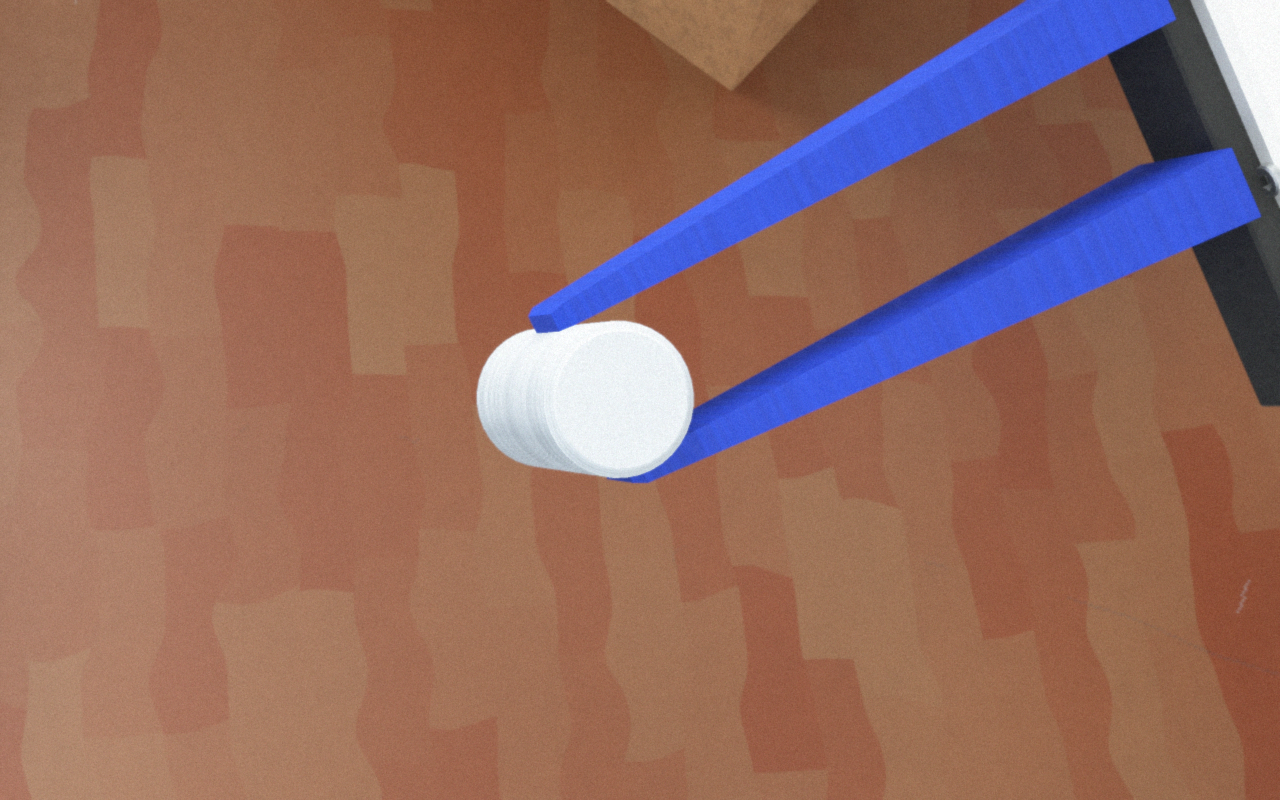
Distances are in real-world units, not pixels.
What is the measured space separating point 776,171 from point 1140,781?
0.22 metres

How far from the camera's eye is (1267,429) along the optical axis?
504 mm

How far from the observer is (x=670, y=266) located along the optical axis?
285mm

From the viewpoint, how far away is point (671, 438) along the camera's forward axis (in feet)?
0.90

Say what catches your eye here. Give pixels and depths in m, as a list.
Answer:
- cylinder (587,399): 0.270 m

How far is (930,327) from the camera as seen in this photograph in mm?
294

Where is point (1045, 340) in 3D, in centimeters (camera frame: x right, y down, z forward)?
(9.4, -1.4, 50.6)

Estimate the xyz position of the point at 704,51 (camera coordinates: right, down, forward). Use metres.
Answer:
(0.015, -0.083, 0.519)

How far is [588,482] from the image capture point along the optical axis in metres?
0.47

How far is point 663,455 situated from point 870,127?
0.06 metres

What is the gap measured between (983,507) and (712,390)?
0.215ft

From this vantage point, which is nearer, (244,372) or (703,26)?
(244,372)

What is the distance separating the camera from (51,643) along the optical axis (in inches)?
17.17

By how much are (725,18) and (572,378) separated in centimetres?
25.3

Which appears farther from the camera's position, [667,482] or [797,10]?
[797,10]

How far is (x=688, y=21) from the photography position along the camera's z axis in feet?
1.69

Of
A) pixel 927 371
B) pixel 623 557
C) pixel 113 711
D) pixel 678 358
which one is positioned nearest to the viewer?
pixel 678 358

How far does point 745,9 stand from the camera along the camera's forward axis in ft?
1.63
